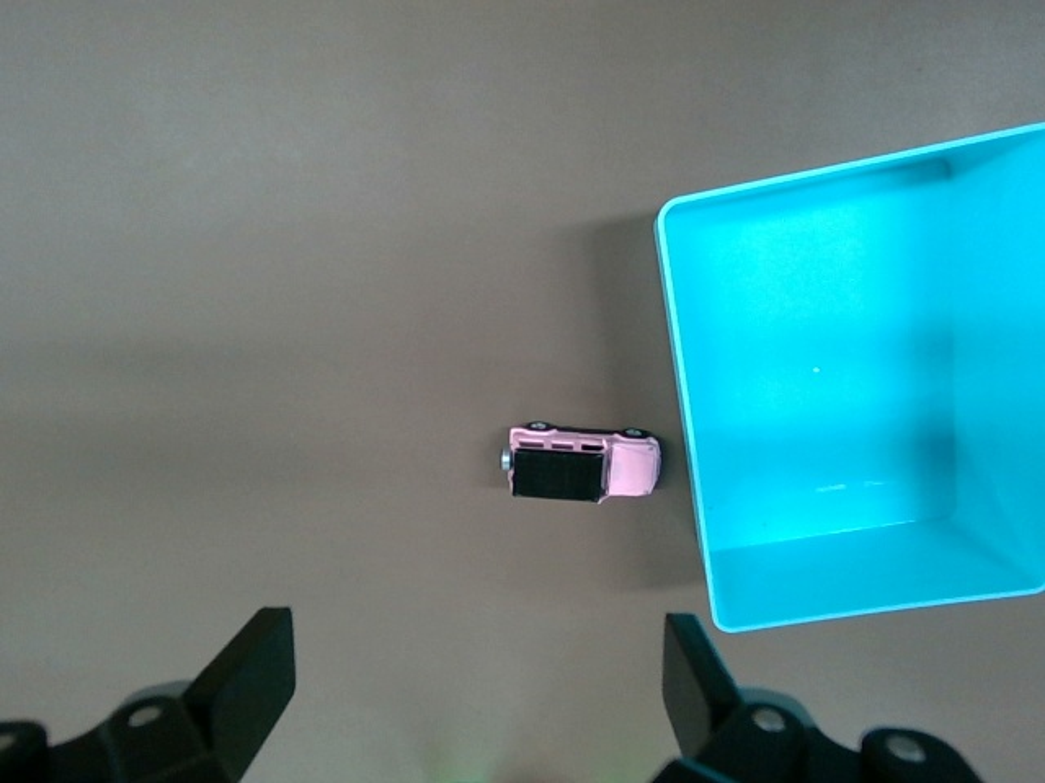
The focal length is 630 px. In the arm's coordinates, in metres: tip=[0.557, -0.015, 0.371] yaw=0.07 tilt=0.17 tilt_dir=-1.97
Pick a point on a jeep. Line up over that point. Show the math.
Jeep: at (578, 468)
Spot straight below the gripper: (541, 358)
Gap right in the picture ≈ 0.030 m
Gap up in the picture ≈ -0.085 m
Picture right, in the arm's axes = (cos(yaw), sin(yaw)) = (cos(0.07), sin(0.07)) = (0.998, 0.070)
Picture up, in the arm's axes = (-sin(yaw), cos(yaw)) = (-0.070, 0.998)
Move = gap right × picture right + gap up × picture up = 0.030 × (0.998, 0.070) + (-0.085) × (-0.070, 0.998) = (0.036, -0.083) m
Target = tip + move = (0.557, -0.015) + (0.036, -0.083) = (0.593, -0.098) m
Distance to move = √(0.036² + (-0.083)²) = 0.090 m
Lined up already (within 0.02 m)? 0.090 ≥ 0.02, so no
